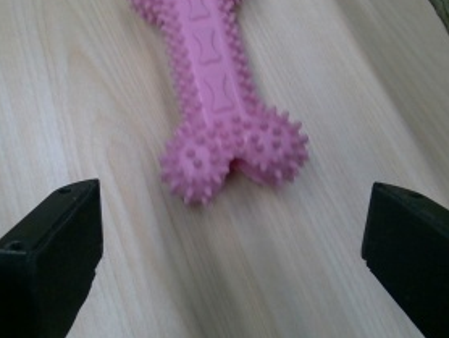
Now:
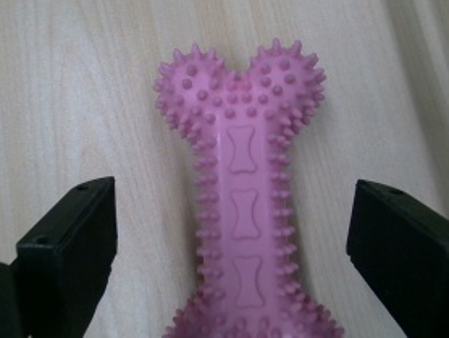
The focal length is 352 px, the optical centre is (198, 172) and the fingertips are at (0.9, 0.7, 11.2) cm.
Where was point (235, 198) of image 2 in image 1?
[197, 35]
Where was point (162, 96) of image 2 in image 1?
out of view
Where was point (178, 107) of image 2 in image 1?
out of view
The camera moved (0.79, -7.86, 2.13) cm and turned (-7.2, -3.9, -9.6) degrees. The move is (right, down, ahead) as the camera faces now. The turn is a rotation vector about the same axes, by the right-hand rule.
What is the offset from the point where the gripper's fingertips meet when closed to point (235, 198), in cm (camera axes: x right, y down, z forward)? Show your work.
Same point in image 1: (197, 35)
Lens distortion: small
Without the rotation = (197, 35) rotated by (7.2, 3.9, 9.6) degrees = (250, -15)
Disparity in y = -15 − 198 = -213 px
Pixels from centre = -15 − 172 = -187 px
Depth = (focal length × move down − pixels from centre × move ahead) / disparity = (352 × (-7.86) − (-187) × 2.13) / (-213) = (-2766.72 − (-398.31)) / (-213) = -2368.41 / (-213) = 11.1 cm
Right of the camera = (x − centre x) × depth / focal length = (235 − 198) × 11.1 / 352 = 1.2 cm
Down from the camera = (y − centre y) × depth / focal length = (198 − 172) × 11.1 / 352 = 0.8 cm
From the fingertips = (right, down, depth) − fingertips = (1.2, 0.8, 11.1) − (0.9, 0.7, 11.2) = (0.3, 0.1, -0.1) cm
Between the fingers? yes
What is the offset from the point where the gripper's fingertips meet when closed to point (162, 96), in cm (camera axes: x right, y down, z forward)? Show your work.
Same point in image 1: out of view, so can't triangulate
Depth by eye ≈ 12.0 cm
Right of the camera = (x − centre x) × depth / focal length = (162 − 198) × 12.0 / 352 = -1.2 cm
Down from the camera = (y − centre y) × depth / focal length = (96 − 172) × 12.0 / 352 = -2.6 cm
From the fingertips = (right, down, depth) − fingertips = (-1.2, -2.6, 12.0) − (0.9, 0.7, 11.2) = (-2.1, -3.3, 0.8) cm
Between the fingers? no
